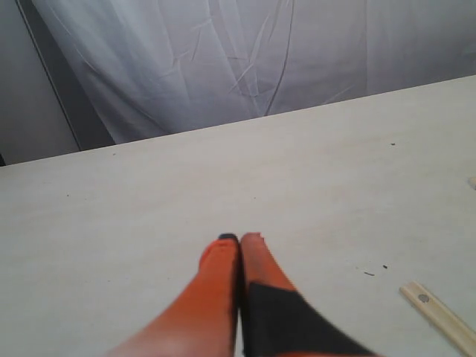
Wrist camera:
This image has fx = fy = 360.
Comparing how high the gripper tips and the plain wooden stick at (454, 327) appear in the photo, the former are higher.
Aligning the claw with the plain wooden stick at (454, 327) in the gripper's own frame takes 164 mm to the right and 145 mm down.
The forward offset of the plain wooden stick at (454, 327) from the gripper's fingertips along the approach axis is 118 mm.
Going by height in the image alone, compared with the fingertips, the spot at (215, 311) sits lower.
